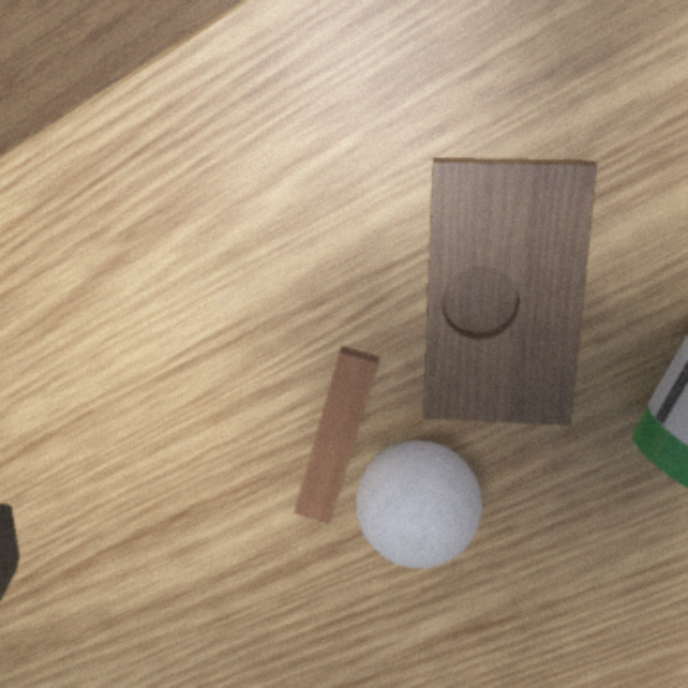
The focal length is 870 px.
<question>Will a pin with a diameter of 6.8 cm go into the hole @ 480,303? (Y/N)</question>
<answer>N</answer>
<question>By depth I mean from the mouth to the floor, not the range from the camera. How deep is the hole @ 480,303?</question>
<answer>1.0 cm</answer>
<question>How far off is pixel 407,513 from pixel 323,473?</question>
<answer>6.2 cm</answer>
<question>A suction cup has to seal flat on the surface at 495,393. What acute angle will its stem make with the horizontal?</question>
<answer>90 deg</answer>
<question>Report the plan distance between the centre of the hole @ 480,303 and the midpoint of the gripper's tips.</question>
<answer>5.5 cm</answer>
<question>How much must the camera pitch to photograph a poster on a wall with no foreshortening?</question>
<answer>70 deg</answer>
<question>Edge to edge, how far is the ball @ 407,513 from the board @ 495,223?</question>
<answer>1.0 cm</answer>
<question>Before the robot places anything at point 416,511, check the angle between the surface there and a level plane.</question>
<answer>23 deg</answer>
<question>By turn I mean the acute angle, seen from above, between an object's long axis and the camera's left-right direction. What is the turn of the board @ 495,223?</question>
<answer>90 deg</answer>
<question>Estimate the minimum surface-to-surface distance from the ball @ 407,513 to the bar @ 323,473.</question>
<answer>1.2 cm</answer>
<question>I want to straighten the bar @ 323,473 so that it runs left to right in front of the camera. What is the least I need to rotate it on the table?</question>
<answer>75 deg</answer>
